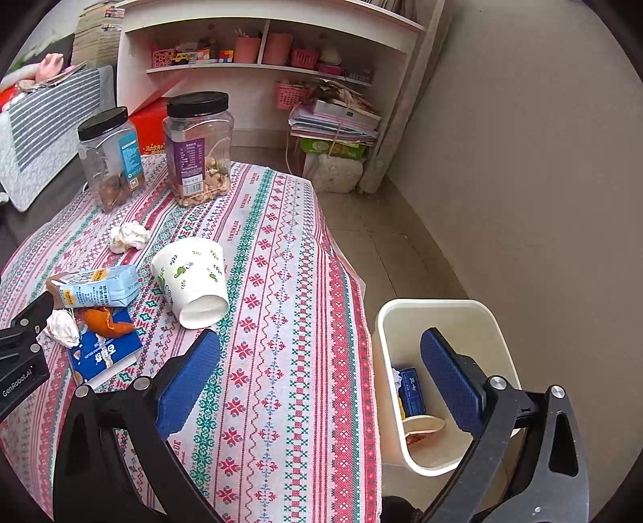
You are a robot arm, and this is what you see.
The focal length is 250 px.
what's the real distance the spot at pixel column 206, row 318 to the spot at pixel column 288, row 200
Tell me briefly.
About 24.9 cm, straight-line.
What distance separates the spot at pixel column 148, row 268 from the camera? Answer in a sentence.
Its depth is about 25.6 cm.
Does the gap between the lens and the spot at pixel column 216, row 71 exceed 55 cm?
yes
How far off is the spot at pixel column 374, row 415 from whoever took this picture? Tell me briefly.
Close to 20.7 cm.
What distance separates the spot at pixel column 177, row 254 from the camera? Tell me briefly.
About 22.2 cm from the camera.
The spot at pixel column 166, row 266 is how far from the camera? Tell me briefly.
21.3 cm.
